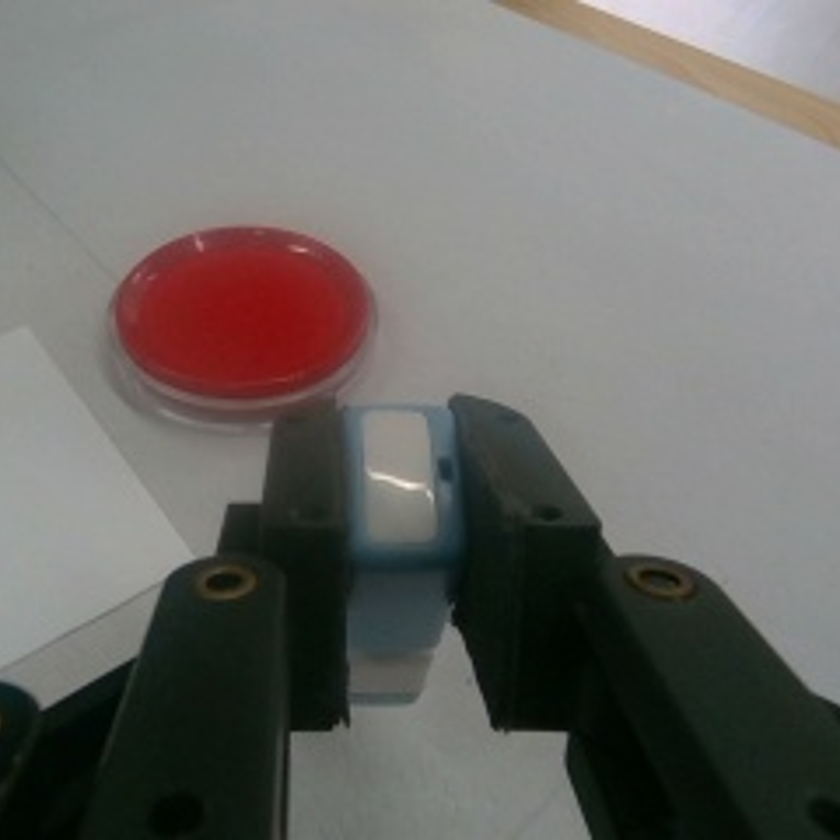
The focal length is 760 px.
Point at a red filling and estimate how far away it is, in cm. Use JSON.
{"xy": [239, 320], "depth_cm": 22.6}
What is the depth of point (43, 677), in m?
0.164
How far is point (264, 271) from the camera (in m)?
0.241
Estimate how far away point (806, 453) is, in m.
0.215
